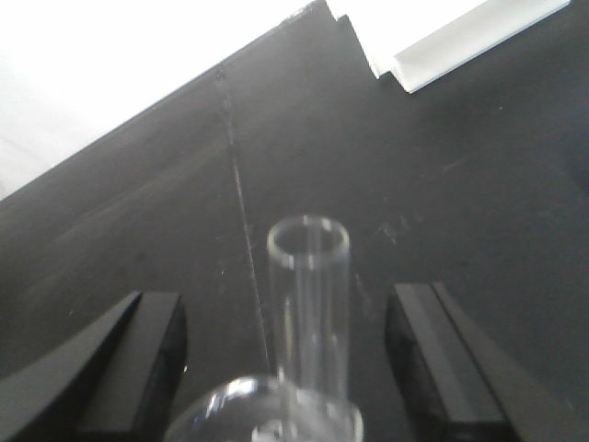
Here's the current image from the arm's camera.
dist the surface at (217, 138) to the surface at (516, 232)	34 cm.
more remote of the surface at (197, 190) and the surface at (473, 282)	The surface at (197, 190).
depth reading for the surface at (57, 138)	62 cm.
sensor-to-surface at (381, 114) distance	38 cm.
